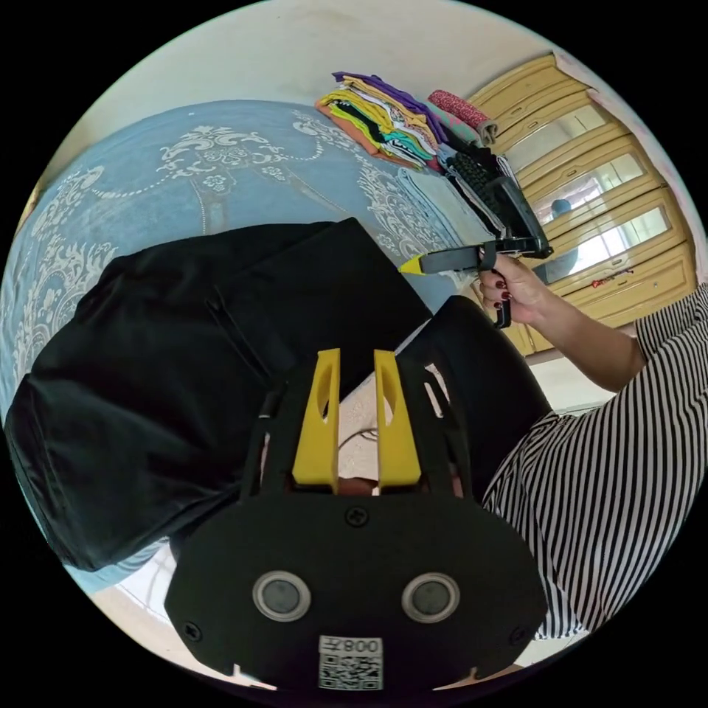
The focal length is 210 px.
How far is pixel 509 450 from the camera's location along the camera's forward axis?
291 millimetres

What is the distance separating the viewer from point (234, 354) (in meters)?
0.200

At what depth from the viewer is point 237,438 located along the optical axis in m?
0.184

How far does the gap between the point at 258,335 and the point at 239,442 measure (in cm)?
11.7

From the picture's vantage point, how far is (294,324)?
0.237 m

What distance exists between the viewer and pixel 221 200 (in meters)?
0.234

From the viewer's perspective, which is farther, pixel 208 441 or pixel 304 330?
pixel 304 330

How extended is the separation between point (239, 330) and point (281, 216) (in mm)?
220

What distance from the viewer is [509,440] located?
0.302 metres

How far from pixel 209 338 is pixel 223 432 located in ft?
0.330

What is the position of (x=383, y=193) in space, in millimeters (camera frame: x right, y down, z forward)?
(73, -451, 451)

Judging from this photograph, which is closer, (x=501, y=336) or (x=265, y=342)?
(x=265, y=342)

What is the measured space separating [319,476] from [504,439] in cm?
39.5

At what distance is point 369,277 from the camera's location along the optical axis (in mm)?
314

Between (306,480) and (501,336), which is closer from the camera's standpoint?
(306,480)

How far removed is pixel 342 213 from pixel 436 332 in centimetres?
33.4

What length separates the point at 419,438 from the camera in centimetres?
7.3

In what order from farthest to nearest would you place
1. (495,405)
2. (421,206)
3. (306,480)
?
1. (421,206)
2. (495,405)
3. (306,480)

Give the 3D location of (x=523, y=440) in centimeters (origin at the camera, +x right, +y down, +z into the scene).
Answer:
(28.4, 13.6, 27.1)

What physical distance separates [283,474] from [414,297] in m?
0.347

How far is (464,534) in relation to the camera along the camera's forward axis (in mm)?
41

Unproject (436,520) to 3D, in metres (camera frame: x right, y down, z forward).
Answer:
(0.022, 0.044, 0.045)

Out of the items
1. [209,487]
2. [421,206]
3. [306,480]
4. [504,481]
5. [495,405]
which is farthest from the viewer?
[421,206]
